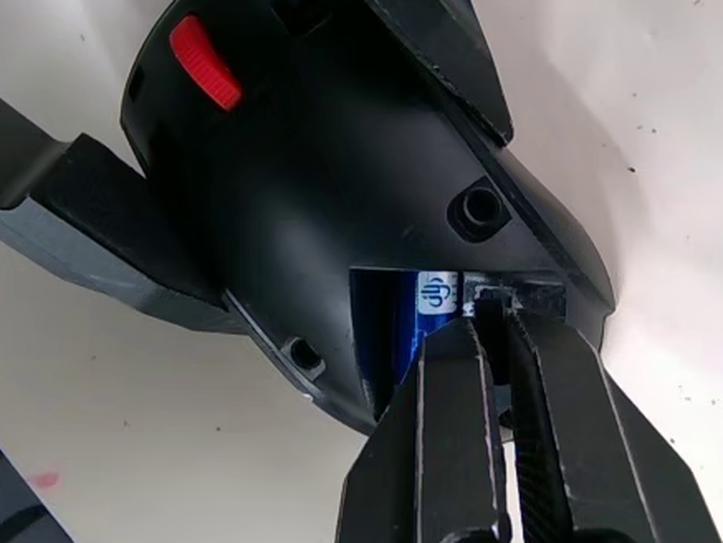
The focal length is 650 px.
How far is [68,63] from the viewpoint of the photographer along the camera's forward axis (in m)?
0.149

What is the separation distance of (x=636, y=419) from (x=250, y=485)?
107 mm

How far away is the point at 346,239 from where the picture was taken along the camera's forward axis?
10.9cm

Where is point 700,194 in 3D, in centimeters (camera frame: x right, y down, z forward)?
(6.2, -1.4, 11.3)

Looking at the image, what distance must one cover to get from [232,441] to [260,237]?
0.193ft

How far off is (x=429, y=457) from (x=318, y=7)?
7.9cm

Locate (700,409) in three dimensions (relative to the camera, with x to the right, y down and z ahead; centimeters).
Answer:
(6.6, 2.7, 12.0)

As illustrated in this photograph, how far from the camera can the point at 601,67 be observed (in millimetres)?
114

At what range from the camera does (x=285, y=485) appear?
15.0cm

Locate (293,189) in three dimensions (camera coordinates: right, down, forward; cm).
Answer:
(-1.1, -1.4, 11.2)

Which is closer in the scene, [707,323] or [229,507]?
[707,323]

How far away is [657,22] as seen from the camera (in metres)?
0.110

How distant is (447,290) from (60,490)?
0.394 ft

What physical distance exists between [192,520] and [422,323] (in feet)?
0.284

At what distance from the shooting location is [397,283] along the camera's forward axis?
11.6 centimetres

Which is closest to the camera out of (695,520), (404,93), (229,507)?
(695,520)

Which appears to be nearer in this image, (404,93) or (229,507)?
(404,93)

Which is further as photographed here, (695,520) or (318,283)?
(318,283)

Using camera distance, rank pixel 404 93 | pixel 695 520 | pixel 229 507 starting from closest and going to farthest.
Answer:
pixel 695 520
pixel 404 93
pixel 229 507

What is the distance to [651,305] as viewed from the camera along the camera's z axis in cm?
11.9

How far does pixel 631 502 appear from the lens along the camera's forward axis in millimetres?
58

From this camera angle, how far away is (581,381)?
0.235ft
